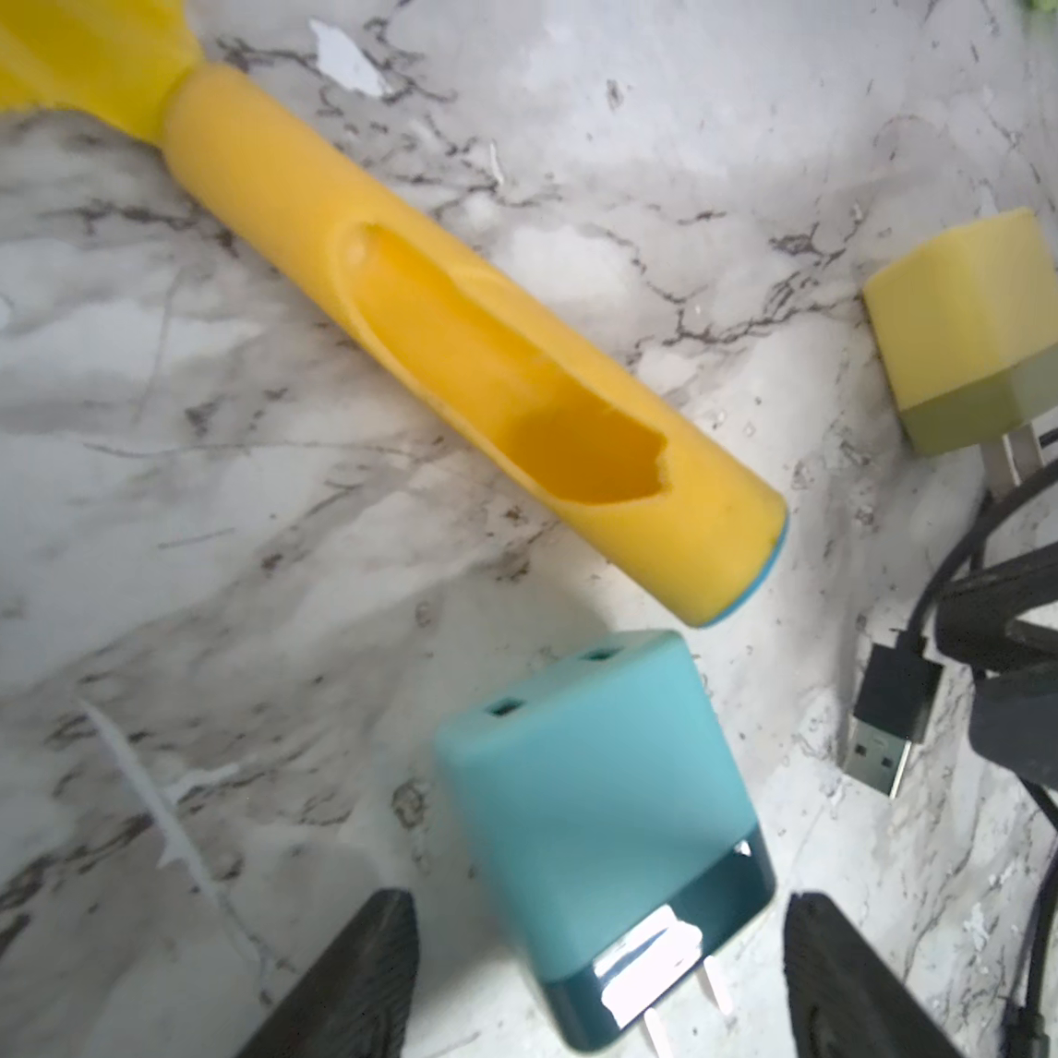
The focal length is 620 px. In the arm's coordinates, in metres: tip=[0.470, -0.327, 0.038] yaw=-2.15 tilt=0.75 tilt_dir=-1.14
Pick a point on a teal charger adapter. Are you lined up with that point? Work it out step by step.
Teal charger adapter: at (595, 815)
Spot straight below the gripper: (594, 915)
Gap right in the picture: about -0.004 m
Gap up in the picture: about 0.015 m
Picture right, in the arm's axes = (cos(yaw), sin(yaw)) = (cos(-2.15), sin(-2.15)) = (-0.547, -0.837)
Picture up, in the arm's axes = (-sin(yaw), cos(yaw)) = (0.837, -0.547)
Move = gap right * picture right + gap up * picture up = -0.004 * (-0.547, -0.837) + 0.015 * (0.837, -0.547) = (0.015, -0.005) m
New position = tip + move = (0.470, -0.327) + (0.015, -0.005) = (0.485, -0.332) m
Distance to move = sqrt(0.015^2 + (-0.005)^2) = 0.016 m
Lined up (within 0.02 m)? 0.016 < 0.02, so yes
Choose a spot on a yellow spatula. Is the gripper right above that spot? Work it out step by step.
Yellow spatula: at (467, 337)
Spot straight below the gripper: (594, 915)
Gap right in the picture: about -0.024 m
Gap up in the picture: about 0.080 m
Picture right, in the arm's axes = (cos(yaw), sin(yaw)) = (cos(-2.15), sin(-2.15)) = (-0.547, -0.837)
Picture up, in the arm's axes = (-sin(yaw), cos(yaw)) = (0.837, -0.547)
Move = gap right * picture right + gap up * picture up = -0.024 * (-0.547, -0.837) + 0.080 * (0.837, -0.547) = (0.080, -0.024) m
New position = tip + move = (0.470, -0.327) + (0.080, -0.024) = (0.550, -0.351) m
Distance to move = sqrt(0.080^2 + (-0.024)^2) = 0.084 m
Lined up (within 0.02 m)? 0.084 >= 0.02, so no
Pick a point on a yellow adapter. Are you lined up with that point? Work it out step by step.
Yellow adapter: at (969, 326)
Spot straight below the gripper: (594, 915)
Gap right in the picture: about 0.089 m
Gap up in the picture: about 0.106 m
Picture right, in the arm's axes = (cos(yaw), sin(yaw)) = (cos(-2.15), sin(-2.15)) = (-0.547, -0.837)
Picture up, in the arm's axes = (-sin(yaw), cos(yaw)) = (0.837, -0.547)
Move = gap right * picture right + gap up * picture up = 0.089 * (-0.547, -0.837) + 0.106 * (0.837, -0.547) = (0.040, -0.132) m
New position = tip + move = (0.470, -0.327) + (0.040, -0.132) = (0.510, -0.459) m
Distance to move = sqrt(0.040^2 + (-0.132)^2) = 0.138 m
Lined up (within 0.02 m)? 0.138 >= 0.02, so no
